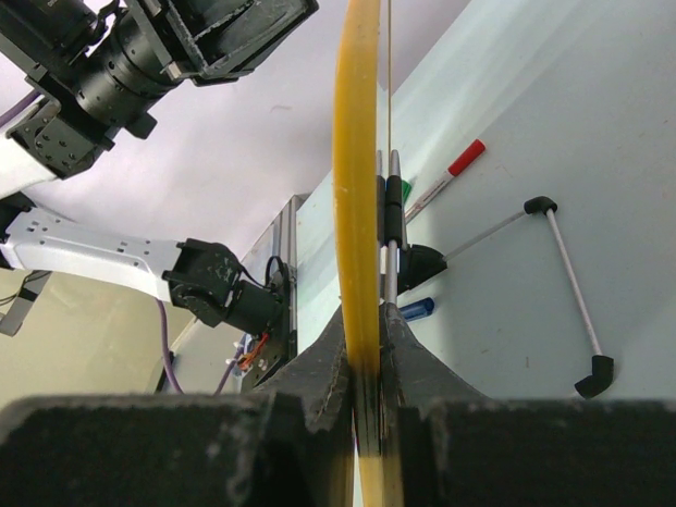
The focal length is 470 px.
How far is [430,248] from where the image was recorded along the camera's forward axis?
411mm

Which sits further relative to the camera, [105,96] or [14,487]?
[105,96]

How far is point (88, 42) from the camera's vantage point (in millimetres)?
363

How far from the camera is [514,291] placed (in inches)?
12.63

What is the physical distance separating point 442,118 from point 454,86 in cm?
5.1

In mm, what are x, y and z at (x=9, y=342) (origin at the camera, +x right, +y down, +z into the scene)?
(-763, 207, 1133)

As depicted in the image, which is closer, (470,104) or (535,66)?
(535,66)

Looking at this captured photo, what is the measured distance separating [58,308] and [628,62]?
46.55 inches

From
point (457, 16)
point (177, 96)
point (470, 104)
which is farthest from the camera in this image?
point (177, 96)

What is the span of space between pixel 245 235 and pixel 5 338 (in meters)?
0.658

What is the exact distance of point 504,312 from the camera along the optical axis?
318 mm

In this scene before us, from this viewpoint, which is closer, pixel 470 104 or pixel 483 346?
pixel 483 346

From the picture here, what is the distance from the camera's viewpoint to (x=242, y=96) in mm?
783

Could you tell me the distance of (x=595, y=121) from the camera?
13.21 inches

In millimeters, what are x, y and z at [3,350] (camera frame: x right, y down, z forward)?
(-784, 229, 1145)

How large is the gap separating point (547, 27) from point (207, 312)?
493 millimetres

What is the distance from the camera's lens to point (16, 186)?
0.478m

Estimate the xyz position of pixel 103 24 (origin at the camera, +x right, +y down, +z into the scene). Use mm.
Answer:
(-175, -172, 361)

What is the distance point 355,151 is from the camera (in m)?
0.078

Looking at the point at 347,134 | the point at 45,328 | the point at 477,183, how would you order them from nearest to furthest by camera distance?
the point at 347,134 → the point at 477,183 → the point at 45,328

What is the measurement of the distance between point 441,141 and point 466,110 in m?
0.043

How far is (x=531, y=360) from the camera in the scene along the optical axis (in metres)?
0.280

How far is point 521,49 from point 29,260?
23.68 inches
